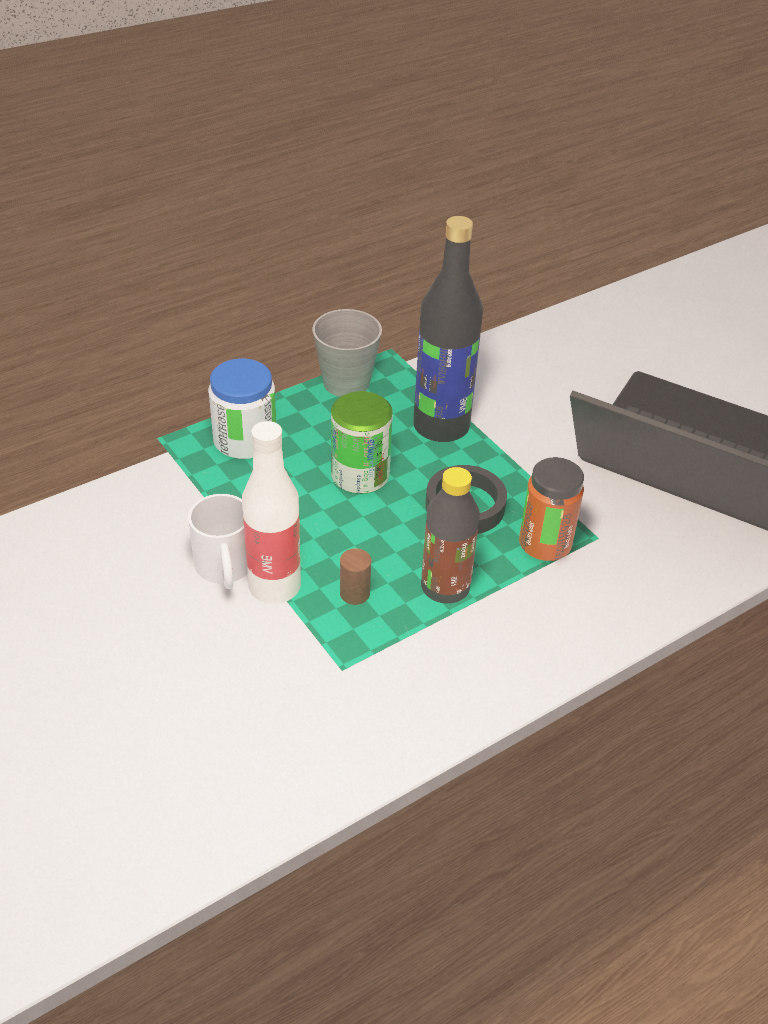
If I'm looking through this camera, how far away is the can at (x=361, y=442), in meters?
Answer: 1.35
If I'm looking through this camera, how far away is the bottle at (x=448, y=342), in meters?
Answer: 1.37
If I'm looking through this camera, how far away is the cup at (x=346, y=363), in meters?
Answer: 1.49
If I'm looking through this camera, how far away is point (x=755, y=614), in meters?
Answer: 2.43
If I'm looking through this camera, how far away is point (x=518, y=911), in meters?
Answer: 1.94
If I'm looking through this camera, how far away is point (x=355, y=378), in meters?
Answer: 1.52
I'd like to know which is nearer the camera: point (x=20, y=359) or the laptop at (x=679, y=450).
Answer: laptop at (x=679, y=450)
